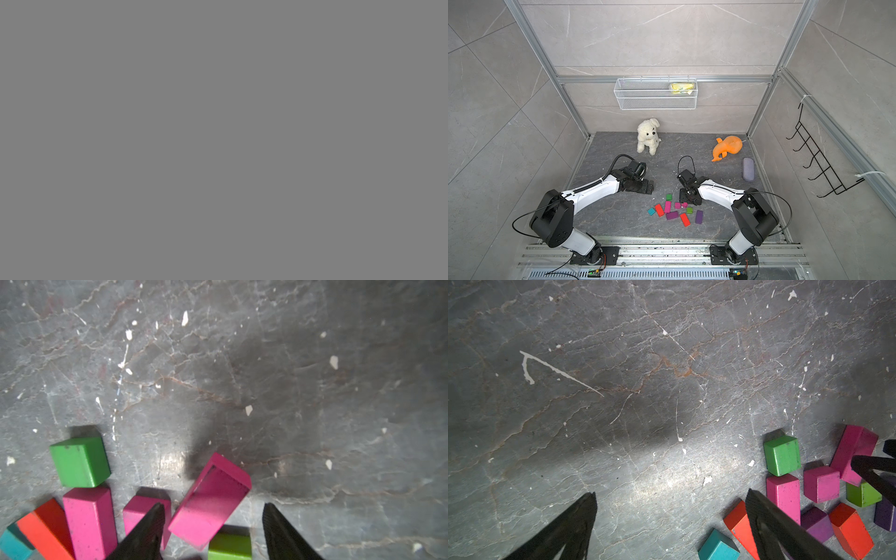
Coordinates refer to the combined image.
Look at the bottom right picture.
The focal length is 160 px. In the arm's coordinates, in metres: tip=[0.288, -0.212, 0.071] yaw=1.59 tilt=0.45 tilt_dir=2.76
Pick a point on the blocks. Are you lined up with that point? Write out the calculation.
Blocks: pixel (782, 456)
Spot straight below the gripper: (660, 465)
Error right in the picture: about 0.123 m
Error up in the picture: about 0.006 m
Picture right, in the arm's axes = (cos(yaw), sin(yaw)) = (cos(1.59), sin(1.59)) = (-0.019, 1.000)
Picture up, in the arm's axes = (-sin(yaw), cos(yaw)) = (-1.000, -0.019)
Move = error right * picture right + error up * picture up = 0.123 * (-0.019, 1.000) + 0.006 * (-1.000, -0.019) = (-0.008, 0.123) m
New position = tip + move = (0.288, -0.212) + (-0.008, 0.123) = (0.280, -0.089) m
Distance to move = sqrt((-0.008)^2 + 0.123^2) = 0.123 m
Lined up (within 0.02 m)? 0.123 >= 0.02, so no
